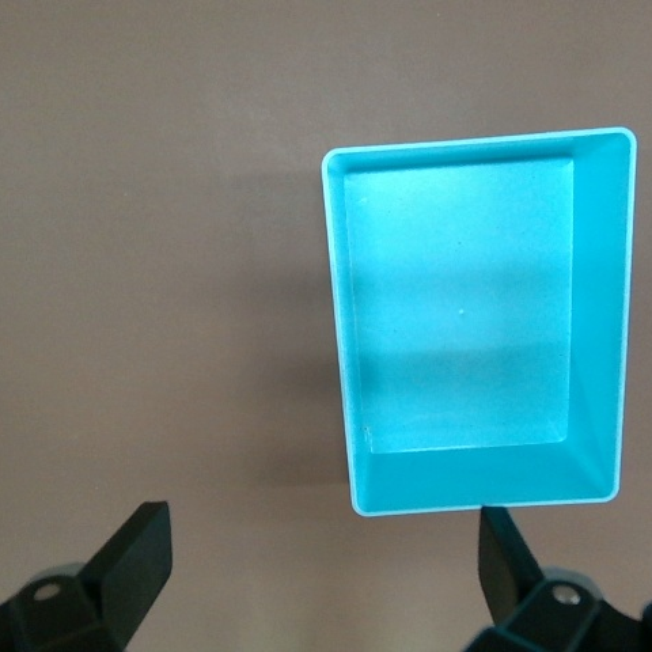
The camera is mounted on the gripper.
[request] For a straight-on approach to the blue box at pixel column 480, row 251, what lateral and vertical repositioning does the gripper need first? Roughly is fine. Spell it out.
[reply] Right: five inches, up: four inches.
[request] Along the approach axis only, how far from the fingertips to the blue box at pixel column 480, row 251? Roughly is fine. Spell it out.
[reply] Fourteen inches.
